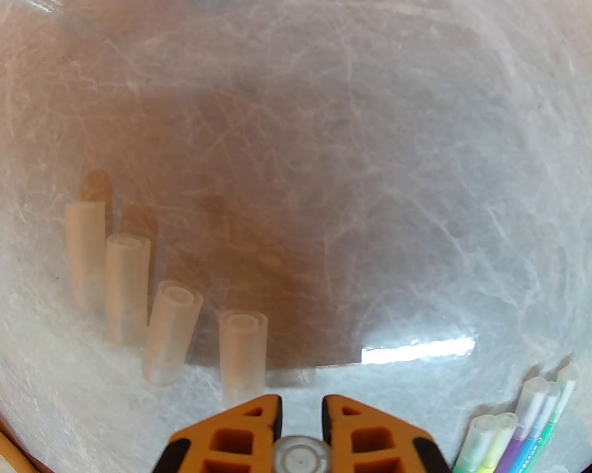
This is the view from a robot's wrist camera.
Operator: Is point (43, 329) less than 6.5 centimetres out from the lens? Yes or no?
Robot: No
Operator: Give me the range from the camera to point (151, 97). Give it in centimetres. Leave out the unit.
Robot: 8.4
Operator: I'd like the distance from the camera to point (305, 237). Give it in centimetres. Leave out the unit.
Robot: 9.5
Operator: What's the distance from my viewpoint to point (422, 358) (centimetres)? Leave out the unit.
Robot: 10.6
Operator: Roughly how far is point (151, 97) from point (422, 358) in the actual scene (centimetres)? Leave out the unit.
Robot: 13.4
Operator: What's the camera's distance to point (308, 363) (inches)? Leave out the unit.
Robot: 4.2
